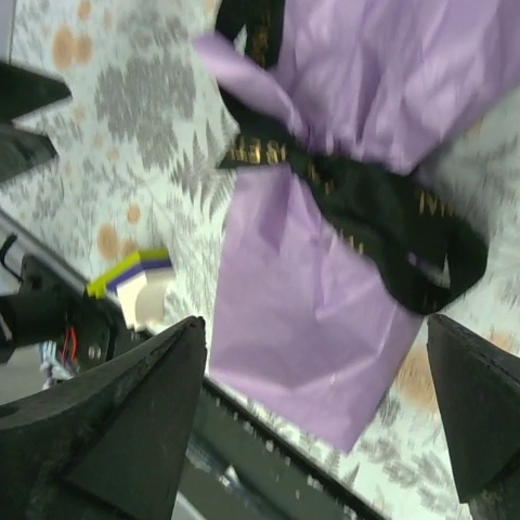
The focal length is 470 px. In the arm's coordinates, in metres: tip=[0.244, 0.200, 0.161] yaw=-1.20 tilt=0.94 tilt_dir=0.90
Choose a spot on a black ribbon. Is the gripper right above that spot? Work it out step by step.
Black ribbon: pixel (395, 222)
Going straight down, the gripper lands at: (466, 274)
Offset right in the picture: about -0.027 m
Offset up in the picture: about 0.031 m
Picture right, in the arm's axes = (cos(yaw), sin(yaw)) = (cos(-1.20), sin(-1.20)) = (0.362, -0.932)
Picture up, in the arm's axes = (-sin(yaw), cos(yaw)) = (0.932, 0.362)
Move = offset right * picture right + offset up * picture up = -0.027 * (0.362, -0.932) + 0.031 * (0.932, 0.362) = (0.019, 0.036) m
New position = tip + move = (0.244, 0.200) + (0.019, 0.036) = (0.263, 0.236) m
Distance to move = sqrt(0.019^2 + 0.036^2) = 0.041 m
Lined up (within 0.02 m)? 0.041 >= 0.02, so no
